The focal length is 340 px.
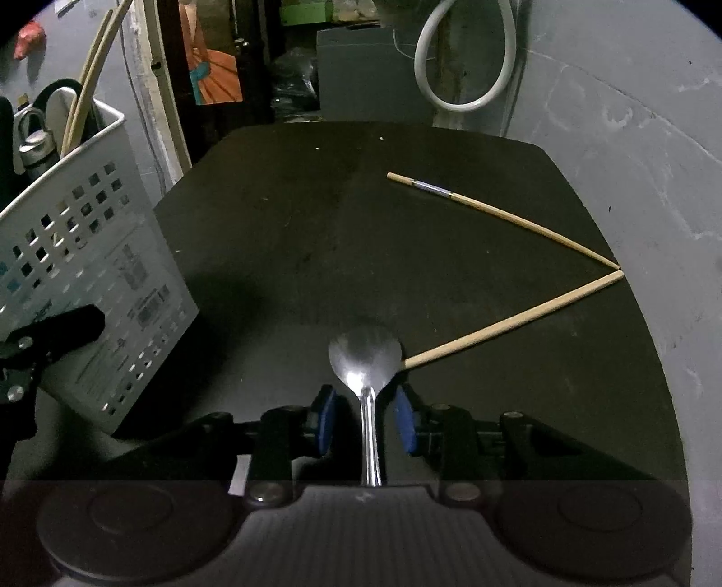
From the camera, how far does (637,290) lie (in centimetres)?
22.3

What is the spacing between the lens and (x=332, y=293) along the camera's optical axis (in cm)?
22.8

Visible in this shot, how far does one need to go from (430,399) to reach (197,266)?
207mm

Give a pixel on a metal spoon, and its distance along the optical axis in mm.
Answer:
(365,356), 174 mm

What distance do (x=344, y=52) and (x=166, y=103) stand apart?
557mm

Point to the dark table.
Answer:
[293,235]

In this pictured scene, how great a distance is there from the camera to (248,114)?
4.538 feet

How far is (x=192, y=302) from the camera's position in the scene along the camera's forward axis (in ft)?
0.668

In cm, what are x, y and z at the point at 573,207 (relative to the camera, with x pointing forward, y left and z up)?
(30.8, -23.0, 12.0)

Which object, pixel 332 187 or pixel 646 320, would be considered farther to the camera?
pixel 332 187

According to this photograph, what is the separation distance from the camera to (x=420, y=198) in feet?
0.991

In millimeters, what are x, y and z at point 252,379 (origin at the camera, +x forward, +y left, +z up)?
(187, 67, -37)

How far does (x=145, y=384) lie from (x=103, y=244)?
3.76 inches

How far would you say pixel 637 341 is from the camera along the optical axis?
0.196 meters

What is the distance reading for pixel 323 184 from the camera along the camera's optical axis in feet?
1.051

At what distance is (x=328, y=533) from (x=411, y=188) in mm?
317

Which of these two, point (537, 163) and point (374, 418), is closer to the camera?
point (374, 418)

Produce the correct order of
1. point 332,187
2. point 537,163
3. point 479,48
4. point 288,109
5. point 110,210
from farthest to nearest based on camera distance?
point 288,109
point 479,48
point 537,163
point 332,187
point 110,210

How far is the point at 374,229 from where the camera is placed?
27.2cm
